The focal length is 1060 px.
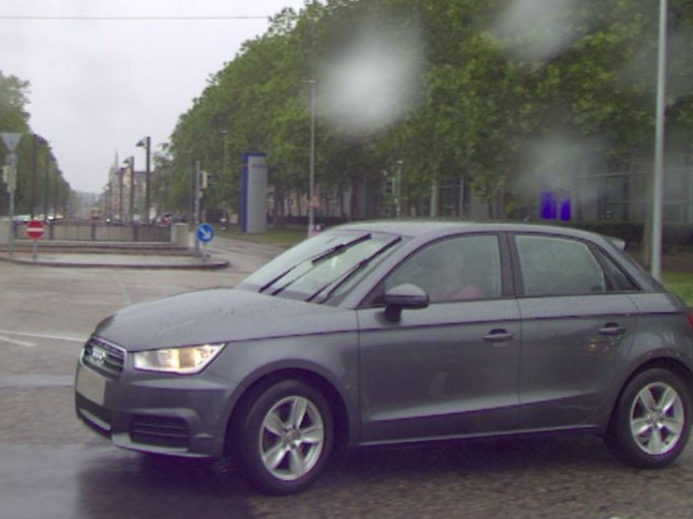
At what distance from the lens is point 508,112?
3603cm

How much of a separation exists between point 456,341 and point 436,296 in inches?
12.5

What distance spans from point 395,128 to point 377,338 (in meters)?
41.9

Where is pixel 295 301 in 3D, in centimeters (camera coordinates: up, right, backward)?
(-21, -28, -568)

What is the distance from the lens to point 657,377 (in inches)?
264

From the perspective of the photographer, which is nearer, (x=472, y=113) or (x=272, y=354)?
(x=272, y=354)

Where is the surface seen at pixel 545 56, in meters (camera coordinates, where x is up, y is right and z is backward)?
(5.83, 5.81, -32.59)

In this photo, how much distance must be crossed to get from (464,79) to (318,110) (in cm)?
2072

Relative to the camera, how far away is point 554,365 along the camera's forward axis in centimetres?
628

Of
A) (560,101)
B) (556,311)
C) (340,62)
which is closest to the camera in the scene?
(556,311)

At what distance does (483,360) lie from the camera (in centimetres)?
603

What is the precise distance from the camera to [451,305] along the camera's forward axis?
19.4 ft

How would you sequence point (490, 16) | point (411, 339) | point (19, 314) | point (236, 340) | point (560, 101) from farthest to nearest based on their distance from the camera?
1. point (490, 16)
2. point (560, 101)
3. point (19, 314)
4. point (411, 339)
5. point (236, 340)

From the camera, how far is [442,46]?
47428mm

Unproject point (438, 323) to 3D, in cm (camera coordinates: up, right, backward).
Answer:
(-33, 48, -591)

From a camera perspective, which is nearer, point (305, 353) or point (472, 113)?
point (305, 353)

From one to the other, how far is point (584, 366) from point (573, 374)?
128 millimetres

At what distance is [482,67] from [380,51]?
952 inches

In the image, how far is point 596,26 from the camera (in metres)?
32.9

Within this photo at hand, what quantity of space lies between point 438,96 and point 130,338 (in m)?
33.6

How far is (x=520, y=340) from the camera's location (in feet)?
20.1

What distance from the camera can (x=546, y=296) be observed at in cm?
636

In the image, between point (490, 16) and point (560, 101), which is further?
point (490, 16)
